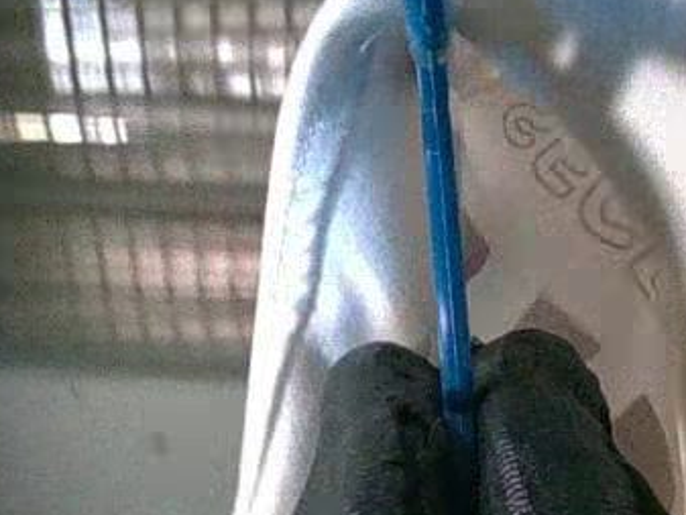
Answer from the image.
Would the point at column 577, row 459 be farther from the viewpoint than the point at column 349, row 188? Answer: No.
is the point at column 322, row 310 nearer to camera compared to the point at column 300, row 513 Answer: No.
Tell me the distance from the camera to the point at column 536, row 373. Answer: Close to 3.2 in.
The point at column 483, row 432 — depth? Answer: Depth: 3.0 in.
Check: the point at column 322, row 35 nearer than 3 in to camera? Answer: No.
